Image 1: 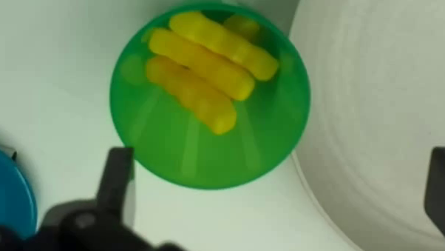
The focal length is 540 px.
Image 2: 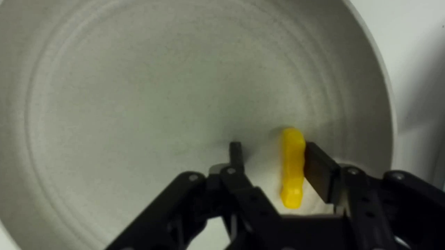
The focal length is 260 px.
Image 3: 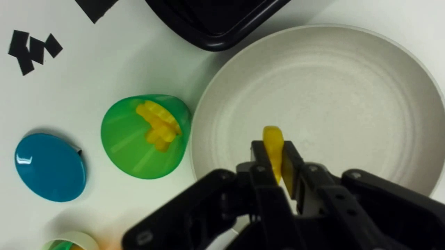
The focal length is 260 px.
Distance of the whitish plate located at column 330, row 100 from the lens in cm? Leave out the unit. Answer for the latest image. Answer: 26.9
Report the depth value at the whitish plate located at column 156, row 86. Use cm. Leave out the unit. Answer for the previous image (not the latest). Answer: 17.1
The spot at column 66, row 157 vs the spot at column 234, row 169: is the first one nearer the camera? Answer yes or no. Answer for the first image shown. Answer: No
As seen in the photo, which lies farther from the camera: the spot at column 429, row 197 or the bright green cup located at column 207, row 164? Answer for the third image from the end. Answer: bright green cup located at column 207, row 164
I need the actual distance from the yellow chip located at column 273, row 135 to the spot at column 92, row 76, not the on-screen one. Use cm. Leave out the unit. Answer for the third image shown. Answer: 23.4
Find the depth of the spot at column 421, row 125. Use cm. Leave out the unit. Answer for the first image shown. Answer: 29.6
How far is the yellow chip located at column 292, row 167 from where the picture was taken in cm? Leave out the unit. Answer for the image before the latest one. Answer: 16.4
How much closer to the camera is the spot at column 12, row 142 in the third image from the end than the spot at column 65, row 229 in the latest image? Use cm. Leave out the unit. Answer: 6.5
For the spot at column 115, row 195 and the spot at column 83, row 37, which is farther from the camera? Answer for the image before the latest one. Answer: spot at column 115, row 195
